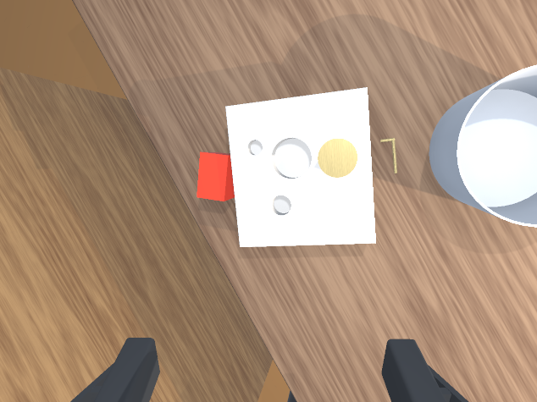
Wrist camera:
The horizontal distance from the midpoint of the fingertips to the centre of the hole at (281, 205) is 4.4 cm.
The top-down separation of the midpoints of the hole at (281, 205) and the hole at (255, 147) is 6.4 cm.
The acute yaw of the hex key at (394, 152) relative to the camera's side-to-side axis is 83°.
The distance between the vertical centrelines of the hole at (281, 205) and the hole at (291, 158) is 4.9 cm.
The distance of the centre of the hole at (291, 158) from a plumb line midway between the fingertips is 6.5 cm.
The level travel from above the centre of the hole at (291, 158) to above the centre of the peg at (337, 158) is 4.6 cm.
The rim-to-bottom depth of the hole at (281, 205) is 1.3 cm.
